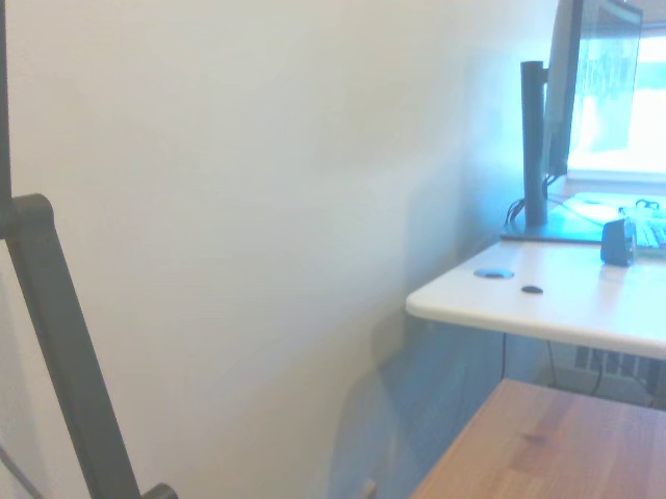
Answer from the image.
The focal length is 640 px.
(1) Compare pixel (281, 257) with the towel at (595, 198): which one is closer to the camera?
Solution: I don't see any towel in this image.
